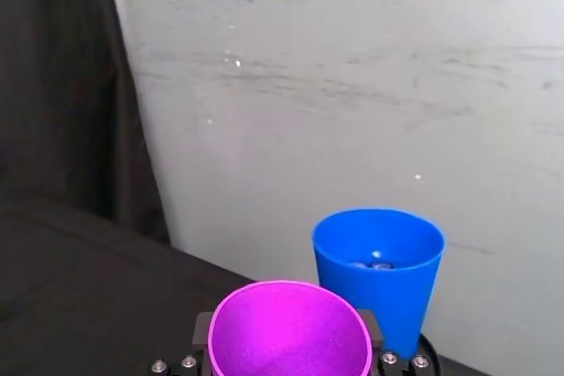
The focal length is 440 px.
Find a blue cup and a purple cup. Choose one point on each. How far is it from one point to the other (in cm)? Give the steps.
Blue cup: at (378, 256), depth ≈ 24.3 cm
Purple cup: at (290, 345), depth ≈ 16.7 cm
Gap in the image plane ≈ 6.0 cm
Depth gap = 24.3 - 16.7 = 7.6 cm
Straight-line distance = √(gap in the image plane² + depth gap²) = √(6.0² + 7.6²) = 9.7 cm
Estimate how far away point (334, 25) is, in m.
0.601
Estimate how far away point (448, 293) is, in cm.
63.9
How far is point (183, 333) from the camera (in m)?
0.409
